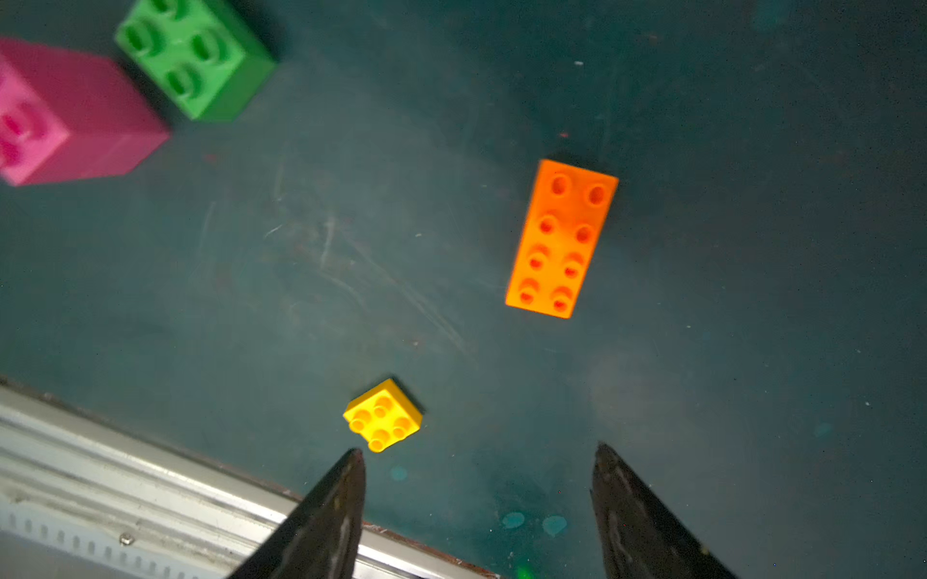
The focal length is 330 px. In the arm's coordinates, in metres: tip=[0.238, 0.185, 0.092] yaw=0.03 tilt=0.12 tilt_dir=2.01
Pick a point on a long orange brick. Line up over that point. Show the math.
Long orange brick: pixel (561, 237)
Where the gripper would land: (475, 328)
Offset right in the picture: about 0.037 m
Offset up in the picture: about 0.051 m
Picture right, in the arm's axes = (cos(yaw), sin(yaw)) = (cos(0.03), sin(0.03)) = (1.000, 0.030)
Picture up, in the arm's axes = (-sin(yaw), cos(yaw)) = (-0.030, 1.000)
Move = offset right * picture right + offset up * picture up = 0.037 * (1.000, 0.030) + 0.051 * (-0.030, 1.000) = (0.035, 0.052) m
New position = tip + move = (0.238, 0.185) + (0.035, 0.052) = (0.273, 0.237) m
Length of the move = sqrt(0.035^2 + 0.052^2) = 0.063 m
Lined up before the move (within 0.02 m)? 0.063 >= 0.02, so no
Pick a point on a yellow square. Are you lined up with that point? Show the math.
Yellow square: pixel (382, 416)
Where the gripper would land: (475, 328)
Offset right in the picture: about -0.051 m
Offset up in the picture: about -0.047 m
Picture right, in the arm's axes = (cos(yaw), sin(yaw)) = (cos(0.03), sin(0.03)) = (1.000, 0.030)
Picture up, in the arm's axes = (-sin(yaw), cos(yaw)) = (-0.030, 1.000)
Move = offset right * picture right + offset up * picture up = -0.051 * (1.000, 0.030) + (-0.047) * (-0.030, 1.000) = (-0.050, -0.049) m
New position = tip + move = (0.238, 0.185) + (-0.050, -0.049) = (0.188, 0.136) m
Length of the move = sqrt((-0.050)^2 + (-0.049)^2) = 0.070 m
Lined up (within 0.02 m)? 0.070 >= 0.02, so no
